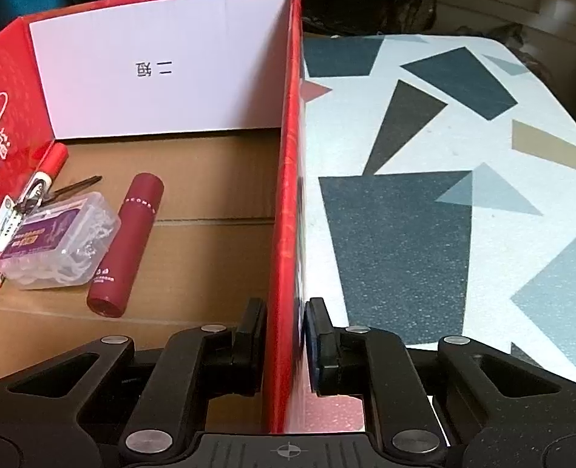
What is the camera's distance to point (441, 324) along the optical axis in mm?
246

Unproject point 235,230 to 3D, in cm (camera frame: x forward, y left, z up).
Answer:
(29.3, 3.4, 0.2)

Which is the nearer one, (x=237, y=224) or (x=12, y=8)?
(x=237, y=224)

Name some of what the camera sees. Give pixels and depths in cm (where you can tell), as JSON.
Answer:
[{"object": "maroon tube", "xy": [125, 246], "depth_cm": 26.0}, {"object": "red marker", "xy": [34, 189], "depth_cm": 31.3}, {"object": "red cardboard box", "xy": [286, 203]}, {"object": "clear plastic case", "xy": [62, 242]}]

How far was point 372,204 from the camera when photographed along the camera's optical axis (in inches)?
12.40

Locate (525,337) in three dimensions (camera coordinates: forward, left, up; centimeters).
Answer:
(23.5, -13.8, -6.2)

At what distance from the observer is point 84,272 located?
0.780ft

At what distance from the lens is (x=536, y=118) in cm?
39.0

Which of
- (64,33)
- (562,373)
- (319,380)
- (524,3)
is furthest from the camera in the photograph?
(524,3)

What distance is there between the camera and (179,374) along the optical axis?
0.250 ft

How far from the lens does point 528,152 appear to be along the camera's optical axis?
0.351 metres

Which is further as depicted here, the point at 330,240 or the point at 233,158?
the point at 233,158

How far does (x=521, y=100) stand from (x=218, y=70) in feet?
1.013

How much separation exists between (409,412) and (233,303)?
0.646 ft

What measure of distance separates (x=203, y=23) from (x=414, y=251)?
0.218 metres

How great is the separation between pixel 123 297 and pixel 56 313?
50 millimetres

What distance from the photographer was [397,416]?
6.4 centimetres

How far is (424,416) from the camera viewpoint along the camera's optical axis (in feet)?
0.210
